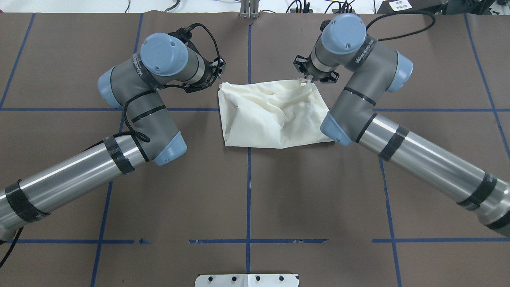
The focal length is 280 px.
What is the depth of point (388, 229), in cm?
77.3
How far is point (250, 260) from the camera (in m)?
0.739
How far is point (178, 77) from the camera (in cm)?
56.5
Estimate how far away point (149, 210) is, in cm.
78.5
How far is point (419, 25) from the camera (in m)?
1.022
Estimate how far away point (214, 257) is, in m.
0.740
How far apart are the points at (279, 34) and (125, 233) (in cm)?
81.4
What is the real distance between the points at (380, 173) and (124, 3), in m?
1.215
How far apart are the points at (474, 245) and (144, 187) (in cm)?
93.4
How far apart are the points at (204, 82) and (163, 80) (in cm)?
14.6
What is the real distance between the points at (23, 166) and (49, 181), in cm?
46.3
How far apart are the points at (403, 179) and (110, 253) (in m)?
0.845
